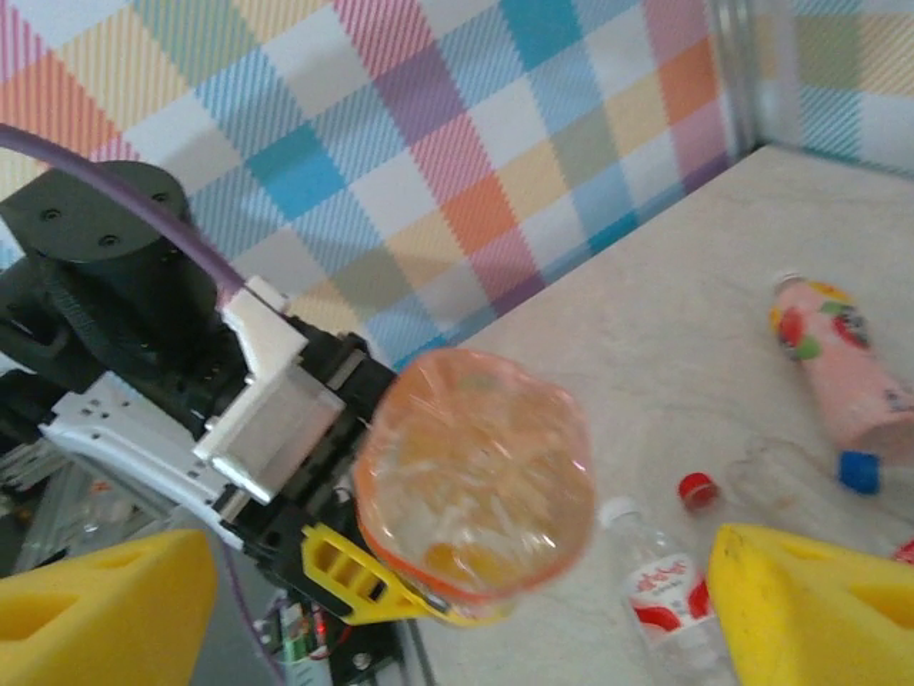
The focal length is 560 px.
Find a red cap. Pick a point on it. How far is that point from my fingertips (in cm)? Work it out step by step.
Where the fingertips would meet: at (459, 556), depth ~ 9.3 cm
Red cap: at (700, 492), depth ~ 45.2 cm
Ahead = object depth - fingertip depth = 45.2 - 9.3 = 35.9 cm
Right of the fingertips ~ 20.1 cm
Down from the fingertips ~ 8.4 cm
Total distance = sqrt(ahead**2 + right**2 + down**2) = sqrt(35.9**2 + 20.1**2 + 8.4**2) = 42.0 cm
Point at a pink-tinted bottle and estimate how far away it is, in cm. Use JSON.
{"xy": [817, 322], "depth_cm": 47.4}
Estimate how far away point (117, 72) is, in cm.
56.4
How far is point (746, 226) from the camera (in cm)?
69.4
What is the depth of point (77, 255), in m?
0.198
